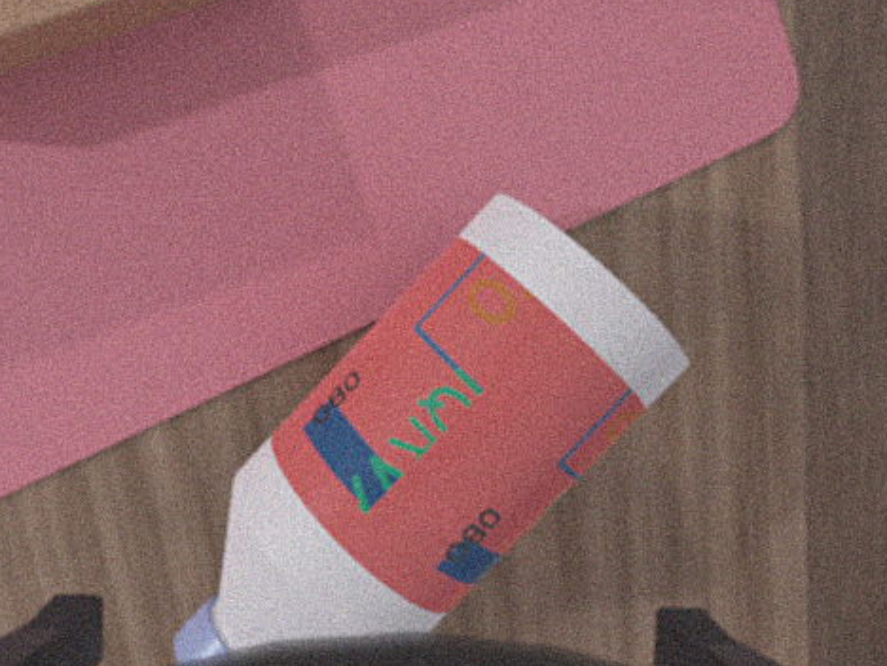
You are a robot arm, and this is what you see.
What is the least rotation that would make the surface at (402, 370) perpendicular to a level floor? around 38°
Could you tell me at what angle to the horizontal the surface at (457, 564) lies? around 27°
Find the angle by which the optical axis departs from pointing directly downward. around 16°
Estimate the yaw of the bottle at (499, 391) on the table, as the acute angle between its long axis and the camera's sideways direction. around 46°
